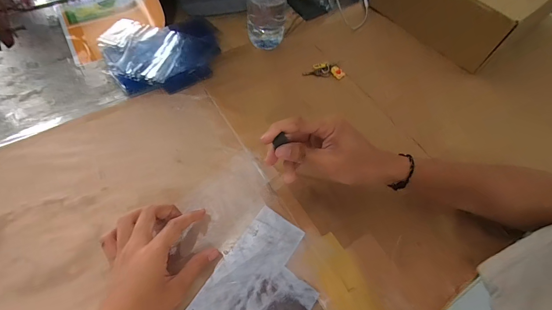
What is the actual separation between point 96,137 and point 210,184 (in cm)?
18.0

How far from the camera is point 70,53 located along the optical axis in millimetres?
485

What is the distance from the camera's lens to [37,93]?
43.1 centimetres

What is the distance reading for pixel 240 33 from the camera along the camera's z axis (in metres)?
0.524

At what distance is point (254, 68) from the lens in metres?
0.482

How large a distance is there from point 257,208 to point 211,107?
0.578 feet

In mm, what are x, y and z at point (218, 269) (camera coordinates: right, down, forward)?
(-64, 128, 304)

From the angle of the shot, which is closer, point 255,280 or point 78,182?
point 255,280

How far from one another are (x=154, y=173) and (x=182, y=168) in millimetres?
36

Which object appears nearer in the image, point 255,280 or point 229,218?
point 255,280

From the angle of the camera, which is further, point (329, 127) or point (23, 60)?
point (23, 60)

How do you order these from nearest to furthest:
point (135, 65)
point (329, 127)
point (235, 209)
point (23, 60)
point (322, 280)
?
point (329, 127), point (322, 280), point (235, 209), point (135, 65), point (23, 60)

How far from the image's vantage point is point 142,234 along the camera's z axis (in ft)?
0.914

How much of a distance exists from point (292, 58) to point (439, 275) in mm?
399

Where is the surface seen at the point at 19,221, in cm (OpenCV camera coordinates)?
(-30.3, 7.8, 32.1)

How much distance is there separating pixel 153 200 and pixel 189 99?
0.558 ft

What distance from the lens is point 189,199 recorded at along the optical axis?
1.131 feet

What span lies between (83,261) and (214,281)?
0.148 meters

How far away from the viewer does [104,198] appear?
33.8 cm

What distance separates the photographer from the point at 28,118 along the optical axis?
0.405 m

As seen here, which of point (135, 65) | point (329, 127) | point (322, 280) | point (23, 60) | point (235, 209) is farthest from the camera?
point (23, 60)

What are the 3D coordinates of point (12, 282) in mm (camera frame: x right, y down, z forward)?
(-280, 136, 289)

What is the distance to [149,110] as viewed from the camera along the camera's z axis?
1.354 ft
